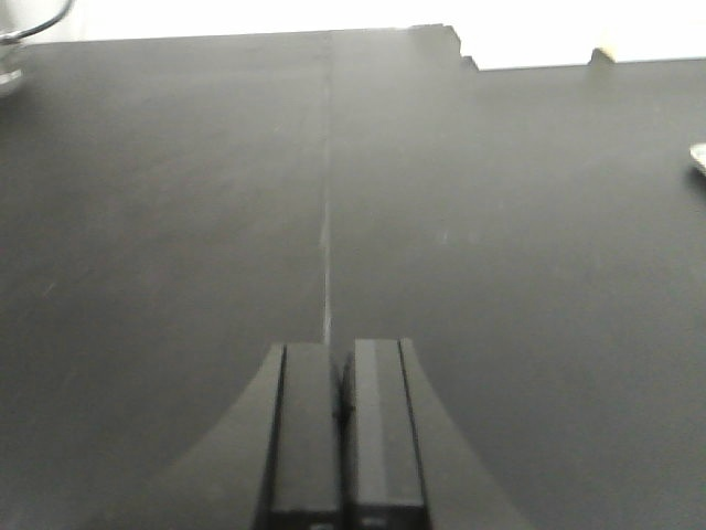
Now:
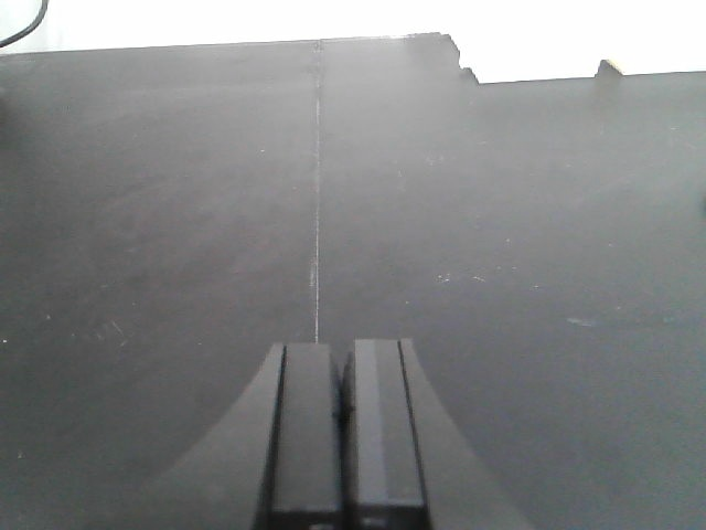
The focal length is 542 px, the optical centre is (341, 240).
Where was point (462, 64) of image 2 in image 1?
[463, 53]
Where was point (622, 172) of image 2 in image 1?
[609, 148]
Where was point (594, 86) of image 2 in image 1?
[587, 73]
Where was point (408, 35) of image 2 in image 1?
[413, 27]
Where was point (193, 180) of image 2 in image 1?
[212, 155]
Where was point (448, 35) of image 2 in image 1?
[450, 27]
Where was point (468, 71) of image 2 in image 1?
[468, 59]
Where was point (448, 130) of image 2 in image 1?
[449, 112]
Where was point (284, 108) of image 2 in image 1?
[295, 92]
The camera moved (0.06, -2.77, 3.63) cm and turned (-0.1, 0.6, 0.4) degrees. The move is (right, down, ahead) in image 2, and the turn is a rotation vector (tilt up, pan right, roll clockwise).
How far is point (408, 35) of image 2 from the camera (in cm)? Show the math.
Same point in image 1: (413, 27)
Lens distortion: small
With the camera's turn undone = (413, 27) rotated by (0.1, -0.6, -0.4) degrees = (406, 26)
Shift in y = 26 - 35 = -9 px, too small to triangulate
Estimated depth ≈ 76.4 cm
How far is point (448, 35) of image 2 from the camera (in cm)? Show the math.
Same point in image 1: (450, 27)
Lens distortion: small
With the camera's turn undone = (450, 27) rotated by (0.1, -0.6, -0.4) degrees = (443, 26)
Shift in y = 26 - 35 = -9 px, too small to triangulate
Estimated depth ≈ 74.9 cm
